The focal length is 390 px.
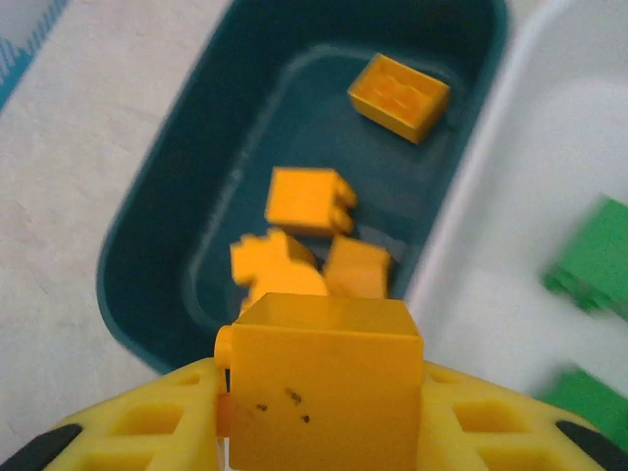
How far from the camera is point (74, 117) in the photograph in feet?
1.183

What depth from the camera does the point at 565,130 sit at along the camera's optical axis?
0.677 feet

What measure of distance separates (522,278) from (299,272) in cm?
11.6

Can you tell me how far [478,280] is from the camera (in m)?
0.202

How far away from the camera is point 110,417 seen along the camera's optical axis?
0.065 meters

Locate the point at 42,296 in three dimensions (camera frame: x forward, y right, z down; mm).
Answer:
(312, -218, 49)

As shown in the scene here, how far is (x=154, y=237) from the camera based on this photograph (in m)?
0.238

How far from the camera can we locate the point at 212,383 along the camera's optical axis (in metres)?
0.077

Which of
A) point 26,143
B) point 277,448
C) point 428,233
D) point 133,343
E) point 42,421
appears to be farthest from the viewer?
point 26,143

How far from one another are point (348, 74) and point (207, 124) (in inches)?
4.05

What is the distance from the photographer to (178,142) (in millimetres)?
233

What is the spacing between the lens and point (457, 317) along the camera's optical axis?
0.657 ft

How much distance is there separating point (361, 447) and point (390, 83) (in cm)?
20.8

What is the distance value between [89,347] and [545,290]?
300 mm

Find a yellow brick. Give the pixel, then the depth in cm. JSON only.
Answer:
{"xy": [324, 364], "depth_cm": 6.8}

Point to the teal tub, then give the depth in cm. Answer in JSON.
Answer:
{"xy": [158, 226], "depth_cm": 23.8}

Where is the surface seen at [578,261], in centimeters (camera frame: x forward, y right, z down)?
(16.4, 11.6, 1.1)

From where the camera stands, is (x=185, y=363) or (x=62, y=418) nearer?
(x=185, y=363)

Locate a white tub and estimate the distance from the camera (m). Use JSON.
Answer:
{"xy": [549, 196], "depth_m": 0.202}

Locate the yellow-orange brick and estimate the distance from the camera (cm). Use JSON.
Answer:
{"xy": [324, 384], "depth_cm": 6.9}

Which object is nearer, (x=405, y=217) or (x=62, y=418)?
(x=405, y=217)
